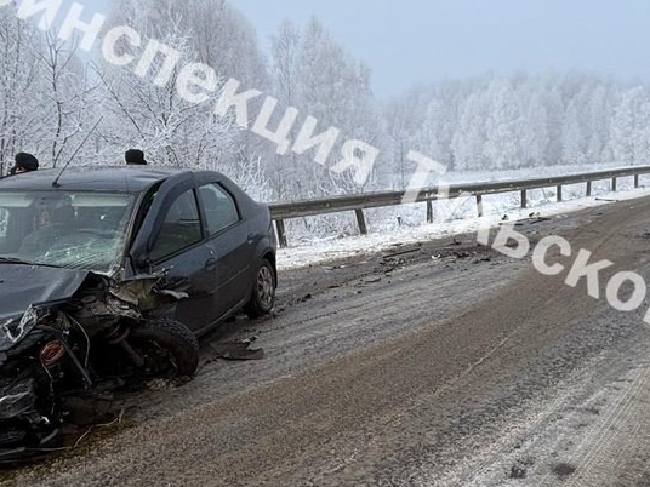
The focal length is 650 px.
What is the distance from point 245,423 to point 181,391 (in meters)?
0.84

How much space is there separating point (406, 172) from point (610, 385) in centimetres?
5276

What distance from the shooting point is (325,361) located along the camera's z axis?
527cm

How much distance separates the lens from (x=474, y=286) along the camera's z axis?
25.4 ft

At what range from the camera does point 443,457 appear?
3.44 m

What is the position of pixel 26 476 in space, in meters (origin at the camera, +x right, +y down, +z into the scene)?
(-1.52, 1.25, 3.68)

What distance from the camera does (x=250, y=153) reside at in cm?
2923

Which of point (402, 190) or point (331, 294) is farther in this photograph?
point (402, 190)

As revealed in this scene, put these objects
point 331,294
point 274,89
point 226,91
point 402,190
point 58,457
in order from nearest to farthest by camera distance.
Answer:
point 58,457 < point 331,294 < point 402,190 < point 226,91 < point 274,89

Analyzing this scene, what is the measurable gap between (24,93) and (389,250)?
875cm

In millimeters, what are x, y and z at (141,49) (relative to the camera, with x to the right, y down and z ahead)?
(-5913, -6496, 25036)

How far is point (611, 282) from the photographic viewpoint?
24.4 ft

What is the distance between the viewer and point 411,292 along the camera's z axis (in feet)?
25.0

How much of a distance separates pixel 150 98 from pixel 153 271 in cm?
1527

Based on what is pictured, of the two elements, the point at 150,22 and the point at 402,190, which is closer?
the point at 402,190

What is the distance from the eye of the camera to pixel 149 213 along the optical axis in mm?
5299

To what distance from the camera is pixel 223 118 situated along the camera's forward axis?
21952 millimetres

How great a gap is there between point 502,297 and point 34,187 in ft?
14.8

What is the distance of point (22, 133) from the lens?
14.9 m

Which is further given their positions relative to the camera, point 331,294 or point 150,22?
point 150,22

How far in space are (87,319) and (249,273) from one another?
2.36 meters

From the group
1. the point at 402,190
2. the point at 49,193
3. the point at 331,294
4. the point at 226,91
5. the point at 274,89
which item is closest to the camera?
the point at 49,193

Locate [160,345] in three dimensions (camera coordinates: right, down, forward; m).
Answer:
(-1.08, 0.74, 4.76)
